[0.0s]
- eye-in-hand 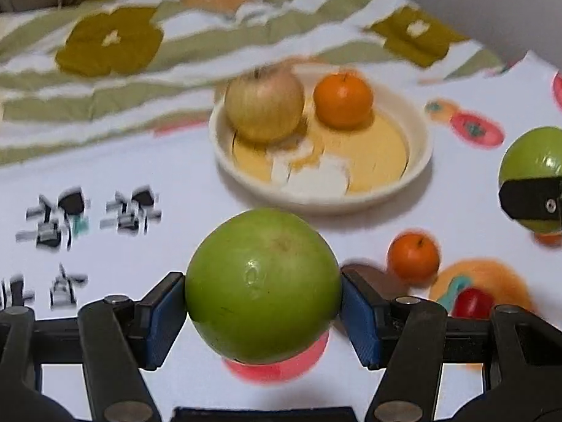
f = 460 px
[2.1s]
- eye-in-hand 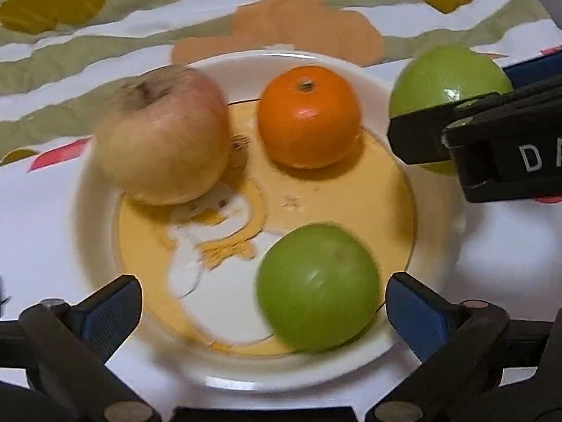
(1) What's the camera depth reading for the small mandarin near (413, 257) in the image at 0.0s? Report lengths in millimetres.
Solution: 300
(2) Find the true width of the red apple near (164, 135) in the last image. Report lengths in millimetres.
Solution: 68
